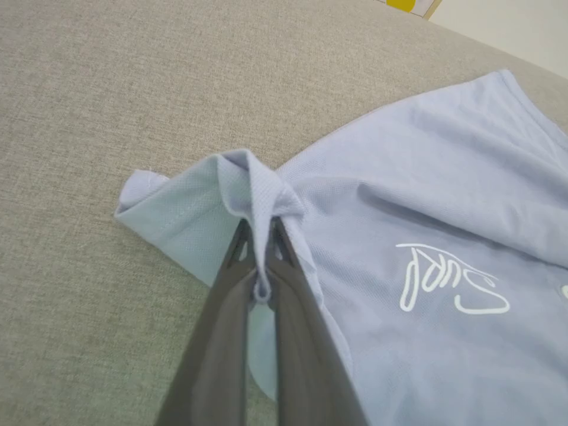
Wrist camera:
What distance separates the logo at (x=448, y=284) from the camera?
1) 0.09 meters
2) 0.17 meters
3) 0.04 meters
2)
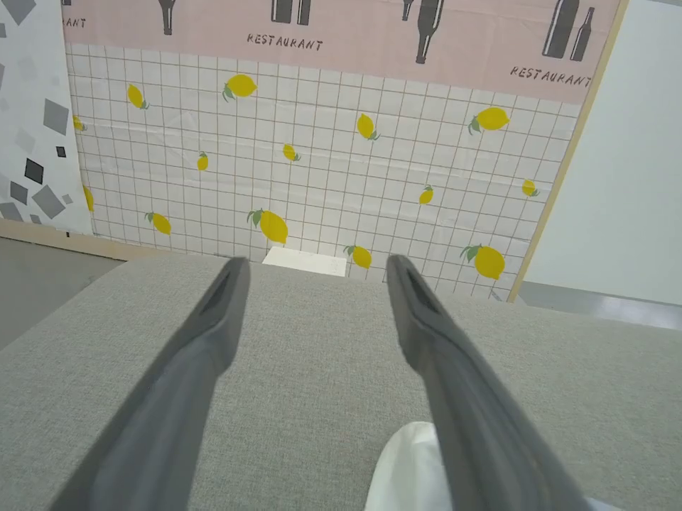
What distance separates the lemon-patterned panel at (x=312, y=156) from the camera?
1) 0.87 meters
2) 0.59 meters
1)
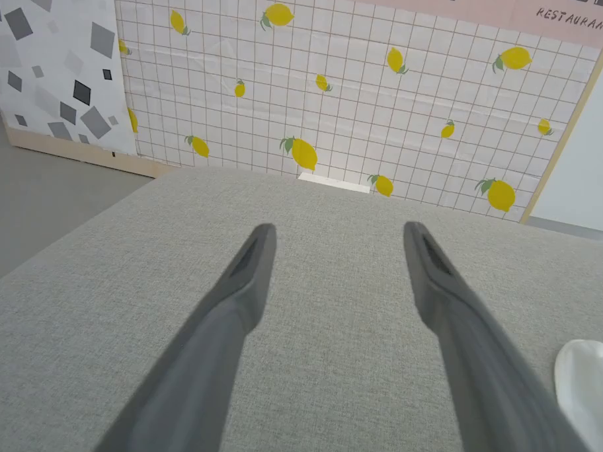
What distance separates the lemon-patterned wall panel at (x=333, y=84) from the camera?
1) 0.47 meters
2) 0.85 meters
2)
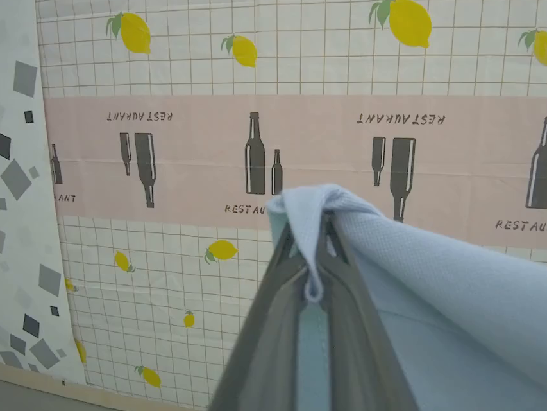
What distance separates the word RESTAURANT at (x=401, y=119) from the camera?
1) 0.35 meters
2) 0.62 meters
2)
